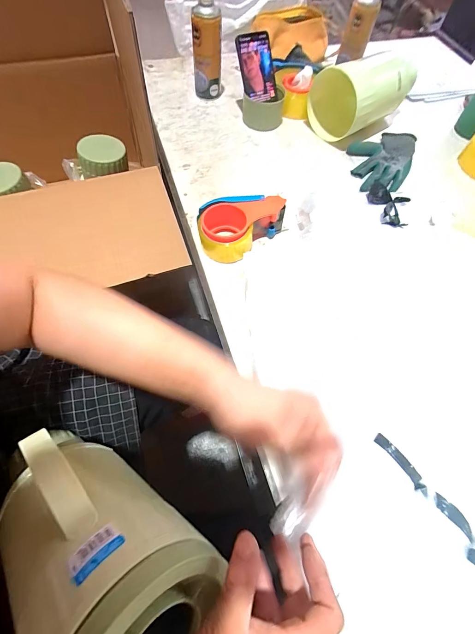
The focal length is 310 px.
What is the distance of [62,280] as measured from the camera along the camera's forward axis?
319mm

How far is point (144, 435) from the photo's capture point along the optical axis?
1018mm

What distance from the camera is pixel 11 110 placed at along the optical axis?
0.888 meters

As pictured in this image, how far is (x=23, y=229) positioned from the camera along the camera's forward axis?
2.045 ft

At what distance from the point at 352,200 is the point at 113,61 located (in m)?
0.726

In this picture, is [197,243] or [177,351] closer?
[177,351]

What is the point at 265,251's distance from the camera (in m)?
0.564

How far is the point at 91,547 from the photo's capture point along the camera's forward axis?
21.8 centimetres

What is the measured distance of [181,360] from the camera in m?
0.285

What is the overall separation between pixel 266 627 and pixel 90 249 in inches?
28.50

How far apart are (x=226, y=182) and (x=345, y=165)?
0.271 m

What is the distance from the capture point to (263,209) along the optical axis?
52.4 cm

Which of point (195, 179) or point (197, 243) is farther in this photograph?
point (195, 179)

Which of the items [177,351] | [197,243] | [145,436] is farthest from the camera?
[145,436]

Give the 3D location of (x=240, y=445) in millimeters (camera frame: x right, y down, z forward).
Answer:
(9, 350, 840)

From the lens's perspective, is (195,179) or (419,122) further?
(419,122)

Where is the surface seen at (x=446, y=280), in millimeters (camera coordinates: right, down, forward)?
(348, -60, 511)

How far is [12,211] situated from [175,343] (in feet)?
1.726

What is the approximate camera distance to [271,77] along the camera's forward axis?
0.686m

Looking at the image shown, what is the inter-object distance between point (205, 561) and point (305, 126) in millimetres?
833

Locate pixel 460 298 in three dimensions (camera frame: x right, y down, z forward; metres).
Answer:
(0.363, -0.030, 0.500)

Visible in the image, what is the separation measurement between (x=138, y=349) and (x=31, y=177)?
0.609m

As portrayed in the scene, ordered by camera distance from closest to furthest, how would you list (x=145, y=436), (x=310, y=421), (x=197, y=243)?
(x=310, y=421), (x=197, y=243), (x=145, y=436)
